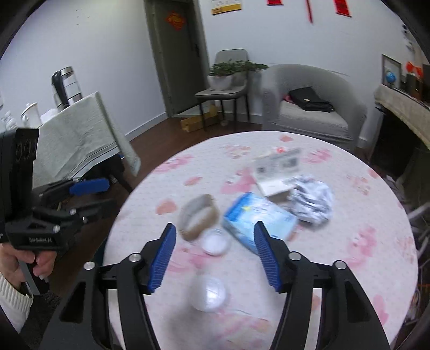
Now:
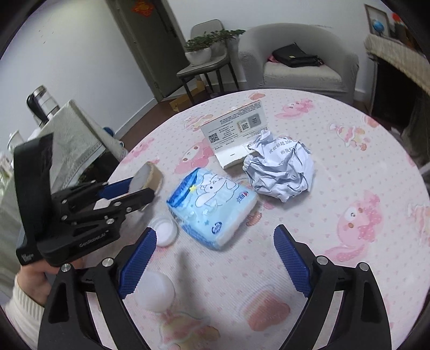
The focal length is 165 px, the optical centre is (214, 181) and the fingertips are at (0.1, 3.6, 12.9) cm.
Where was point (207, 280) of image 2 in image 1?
[260, 282]
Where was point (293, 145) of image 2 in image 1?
[325, 187]
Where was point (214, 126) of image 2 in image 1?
[264, 161]
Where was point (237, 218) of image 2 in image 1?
[285, 235]
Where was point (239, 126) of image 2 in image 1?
[280, 164]
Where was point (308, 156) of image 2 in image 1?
[332, 195]
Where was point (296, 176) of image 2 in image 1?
[325, 208]
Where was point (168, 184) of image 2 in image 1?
[218, 201]
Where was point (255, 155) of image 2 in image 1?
[300, 190]
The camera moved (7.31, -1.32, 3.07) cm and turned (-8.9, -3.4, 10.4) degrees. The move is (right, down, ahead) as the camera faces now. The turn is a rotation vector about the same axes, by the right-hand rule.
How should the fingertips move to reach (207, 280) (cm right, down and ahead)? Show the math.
Match in image 1: (260, 282)
Lens distortion: too large to triangulate
Depth ≈ 11.5 cm
Right of the camera ≈ -0.5 cm
Down from the camera ≈ 7.9 cm
From the fingertips = (right, down, depth) − fingertips = (-0.5, 7.9, 11.5) − (0.1, 3.6, 12.9) = (-0.6, 4.3, -1.4) cm
Would closing now pinch that exact spot? no
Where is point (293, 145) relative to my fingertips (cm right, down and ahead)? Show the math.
Match in image 1: (325, 187)
Lens distortion: too large to triangulate
Depth ≈ 12.1 cm
Right of the camera ≈ 6.4 cm
Down from the camera ≈ -2.9 cm
From the fingertips = (right, down, depth) − fingertips = (6.4, -2.9, 12.1) − (0.1, 3.6, 12.9) = (6.3, -6.5, -0.8) cm
Would closing now pinch that exact spot? no
